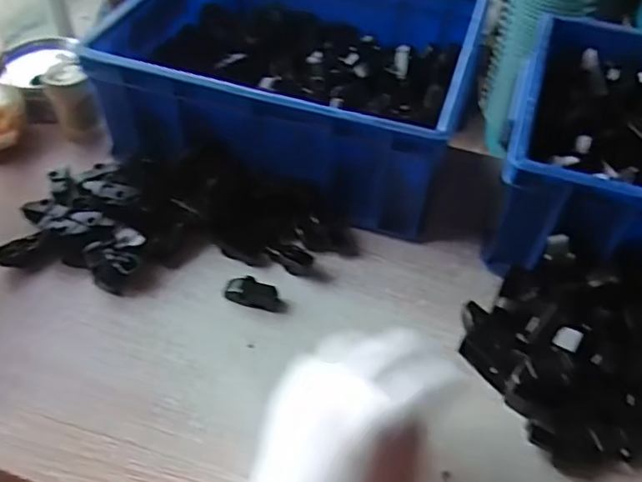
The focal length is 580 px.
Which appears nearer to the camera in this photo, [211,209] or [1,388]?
[1,388]

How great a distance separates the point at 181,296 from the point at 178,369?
6.7cm

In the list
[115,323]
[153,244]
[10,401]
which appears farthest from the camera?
[153,244]

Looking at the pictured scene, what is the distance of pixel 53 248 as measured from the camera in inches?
19.87

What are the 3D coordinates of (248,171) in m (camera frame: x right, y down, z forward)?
(-0.063, -0.061, 0.506)

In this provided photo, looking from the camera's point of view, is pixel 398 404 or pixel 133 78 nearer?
pixel 398 404

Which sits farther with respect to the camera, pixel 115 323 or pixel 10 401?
pixel 115 323

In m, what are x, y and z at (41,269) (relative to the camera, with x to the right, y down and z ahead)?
(-0.241, 0.025, 0.500)

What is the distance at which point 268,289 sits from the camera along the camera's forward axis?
19.23 inches

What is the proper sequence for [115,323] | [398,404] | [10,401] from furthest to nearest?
1. [115,323]
2. [10,401]
3. [398,404]

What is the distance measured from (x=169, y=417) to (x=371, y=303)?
181 mm

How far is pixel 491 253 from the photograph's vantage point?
20.26 inches

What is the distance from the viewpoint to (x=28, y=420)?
1.306 feet

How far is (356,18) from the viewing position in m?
0.680

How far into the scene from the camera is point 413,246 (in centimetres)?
53.9

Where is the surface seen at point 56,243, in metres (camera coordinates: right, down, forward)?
(-0.231, 0.002, 0.506)

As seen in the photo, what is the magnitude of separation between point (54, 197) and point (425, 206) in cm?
34.4

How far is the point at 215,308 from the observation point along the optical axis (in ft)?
1.561

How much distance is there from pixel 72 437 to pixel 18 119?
354 mm

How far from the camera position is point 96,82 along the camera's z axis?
0.520 meters

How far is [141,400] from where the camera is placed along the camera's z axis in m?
0.427

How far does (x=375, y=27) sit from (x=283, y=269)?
0.335 metres

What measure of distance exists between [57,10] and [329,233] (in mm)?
695
